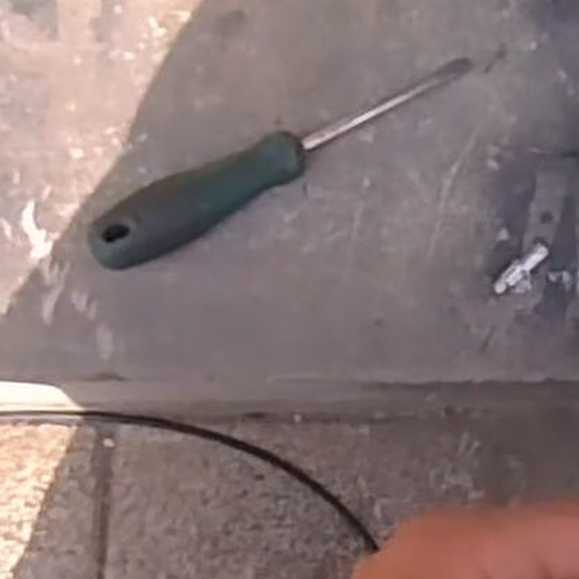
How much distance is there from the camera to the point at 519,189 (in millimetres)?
533

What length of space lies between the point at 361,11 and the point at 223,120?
0.092 meters

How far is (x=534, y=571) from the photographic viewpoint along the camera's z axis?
10.53 inches

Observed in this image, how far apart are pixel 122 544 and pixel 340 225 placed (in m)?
0.282

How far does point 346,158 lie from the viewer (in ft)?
1.752

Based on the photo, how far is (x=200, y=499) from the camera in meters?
0.689

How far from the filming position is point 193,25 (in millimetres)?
548

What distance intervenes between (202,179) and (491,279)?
0.150m

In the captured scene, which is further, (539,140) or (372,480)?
(372,480)

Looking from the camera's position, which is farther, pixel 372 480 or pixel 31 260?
pixel 372 480

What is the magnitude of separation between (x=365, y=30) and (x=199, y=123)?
0.323 ft

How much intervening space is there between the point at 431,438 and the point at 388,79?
25.2 centimetres

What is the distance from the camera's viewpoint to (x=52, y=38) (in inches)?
21.56

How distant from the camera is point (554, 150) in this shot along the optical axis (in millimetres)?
535

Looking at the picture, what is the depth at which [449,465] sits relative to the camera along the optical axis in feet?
2.225

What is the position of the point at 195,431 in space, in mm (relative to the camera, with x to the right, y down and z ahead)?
(-61, 92, 695)

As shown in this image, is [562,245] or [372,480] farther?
[372,480]

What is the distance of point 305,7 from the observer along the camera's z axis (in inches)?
21.51

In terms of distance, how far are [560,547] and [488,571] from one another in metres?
0.022

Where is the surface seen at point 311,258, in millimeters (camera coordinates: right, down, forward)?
(11, -16, 529)

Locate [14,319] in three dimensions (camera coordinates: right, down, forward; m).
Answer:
(-0.134, 0.015, 0.527)
